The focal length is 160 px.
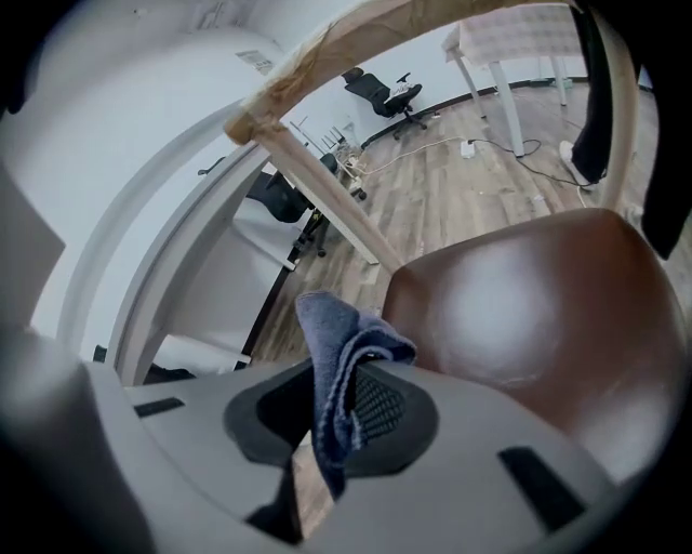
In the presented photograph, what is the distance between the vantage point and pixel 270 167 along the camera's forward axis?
52.28 inches

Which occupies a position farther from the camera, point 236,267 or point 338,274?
point 236,267

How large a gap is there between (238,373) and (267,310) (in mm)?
1423

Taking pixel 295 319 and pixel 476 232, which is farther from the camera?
pixel 295 319

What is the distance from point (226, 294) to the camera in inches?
44.43

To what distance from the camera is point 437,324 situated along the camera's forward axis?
0.156 meters

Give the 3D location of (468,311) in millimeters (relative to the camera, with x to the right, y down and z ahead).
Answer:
(133, 35, 139)

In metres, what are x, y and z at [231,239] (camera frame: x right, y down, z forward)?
(-0.836, -0.290, 1.144)

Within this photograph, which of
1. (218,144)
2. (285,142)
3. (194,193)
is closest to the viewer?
(285,142)

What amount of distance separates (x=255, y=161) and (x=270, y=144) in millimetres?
411

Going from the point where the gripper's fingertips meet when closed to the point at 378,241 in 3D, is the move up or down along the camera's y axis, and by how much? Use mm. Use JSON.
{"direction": "up", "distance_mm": 96}

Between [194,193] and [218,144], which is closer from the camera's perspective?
[194,193]

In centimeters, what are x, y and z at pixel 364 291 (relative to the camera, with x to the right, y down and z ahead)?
(13.3, 7.5, 80.0)

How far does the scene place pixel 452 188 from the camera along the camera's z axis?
735 mm

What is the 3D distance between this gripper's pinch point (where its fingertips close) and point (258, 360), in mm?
1326

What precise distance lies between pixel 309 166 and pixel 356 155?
2.067 meters

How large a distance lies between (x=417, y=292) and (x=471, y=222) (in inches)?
26.55

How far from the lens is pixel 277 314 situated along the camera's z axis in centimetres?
127.2

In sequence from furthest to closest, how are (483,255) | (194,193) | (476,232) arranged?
(476,232)
(194,193)
(483,255)

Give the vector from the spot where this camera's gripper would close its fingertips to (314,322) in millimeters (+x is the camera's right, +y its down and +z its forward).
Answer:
(-7, -25, -10)

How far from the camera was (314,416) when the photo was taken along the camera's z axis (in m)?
0.083

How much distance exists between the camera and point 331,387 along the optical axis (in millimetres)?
84

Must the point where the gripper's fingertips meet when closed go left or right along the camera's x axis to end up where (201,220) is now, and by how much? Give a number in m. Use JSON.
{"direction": "left", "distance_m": 0.314}

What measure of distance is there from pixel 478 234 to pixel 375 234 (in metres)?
0.643

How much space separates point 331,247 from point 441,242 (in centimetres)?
78.6

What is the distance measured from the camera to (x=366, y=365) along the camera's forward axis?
0.086m

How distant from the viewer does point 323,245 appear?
133.3 centimetres
